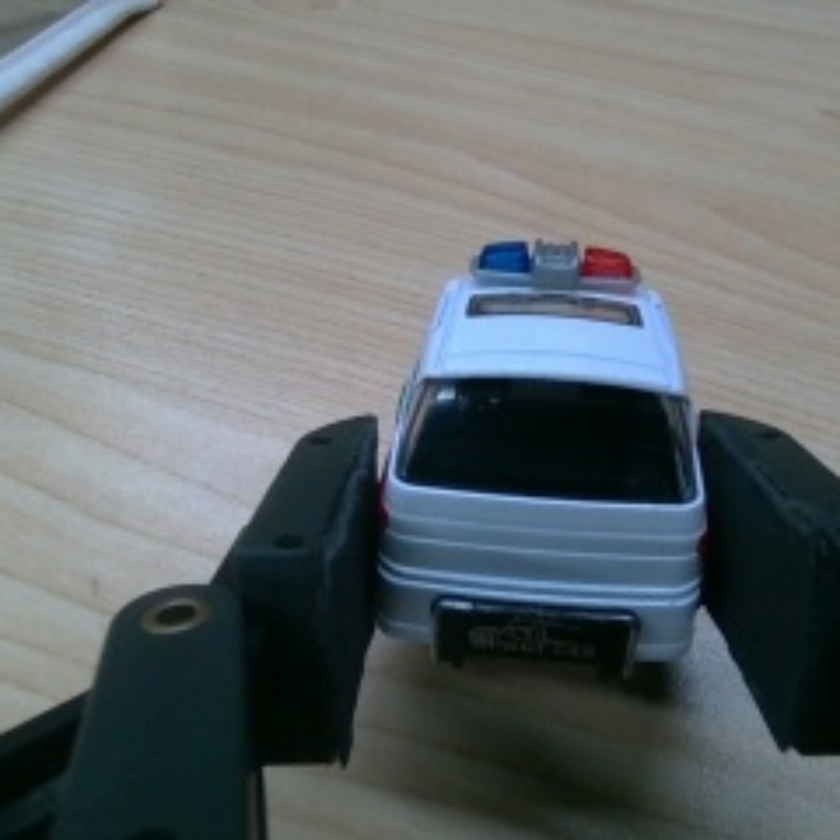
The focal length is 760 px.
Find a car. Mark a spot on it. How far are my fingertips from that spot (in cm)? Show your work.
Where the fingertips would meet: pixel (534, 464), depth ≈ 11.2 cm
Car: pixel (544, 505), depth ≈ 7.8 cm
Forward = object depth − fingertip depth = 7.8 − 11.2 = -3.4 cm
Right of the fingertips ≈ -0.2 cm
Down from the fingertips ≈ 0.2 cm
Straight-line distance = √(forward² + right² + down²) = √((-3.4)² + (-0.2)² + 0.2²) = 3.4 cm
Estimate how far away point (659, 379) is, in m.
0.08
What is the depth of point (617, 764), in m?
0.11
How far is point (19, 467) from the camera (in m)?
0.13
